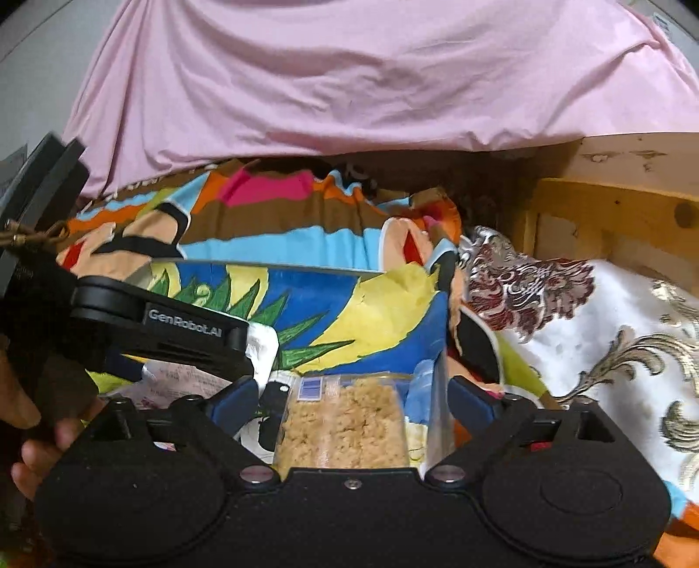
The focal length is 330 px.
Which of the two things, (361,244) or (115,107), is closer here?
(361,244)

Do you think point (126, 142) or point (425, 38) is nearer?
point (425, 38)

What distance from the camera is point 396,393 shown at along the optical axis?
204mm

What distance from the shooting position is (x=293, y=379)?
0.246 meters

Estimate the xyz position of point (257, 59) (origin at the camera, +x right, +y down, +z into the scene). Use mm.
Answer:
(-181, -460, 474)

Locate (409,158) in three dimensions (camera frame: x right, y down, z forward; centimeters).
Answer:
(10.1, -25.9, 54.6)

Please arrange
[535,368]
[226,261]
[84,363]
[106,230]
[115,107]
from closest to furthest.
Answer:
[84,363] < [535,368] < [226,261] < [106,230] < [115,107]

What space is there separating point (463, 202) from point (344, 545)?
26.85 inches

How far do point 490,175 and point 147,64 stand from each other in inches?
36.31

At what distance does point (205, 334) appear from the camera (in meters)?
0.162

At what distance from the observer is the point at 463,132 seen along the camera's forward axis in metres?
0.403

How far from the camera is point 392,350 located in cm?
26.5

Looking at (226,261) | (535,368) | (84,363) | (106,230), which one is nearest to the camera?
(84,363)

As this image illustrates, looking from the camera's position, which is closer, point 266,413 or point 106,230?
point 266,413

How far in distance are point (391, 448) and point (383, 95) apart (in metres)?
0.462

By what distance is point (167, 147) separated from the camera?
516 millimetres

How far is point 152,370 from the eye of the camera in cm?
21.6

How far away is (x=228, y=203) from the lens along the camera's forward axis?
42.4cm

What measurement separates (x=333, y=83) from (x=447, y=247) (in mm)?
324

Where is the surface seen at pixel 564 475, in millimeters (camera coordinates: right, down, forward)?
(42, 34, 48)

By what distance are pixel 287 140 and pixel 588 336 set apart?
1.608 ft

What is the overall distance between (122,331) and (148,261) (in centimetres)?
28.2

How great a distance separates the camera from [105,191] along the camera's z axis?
0.610 metres
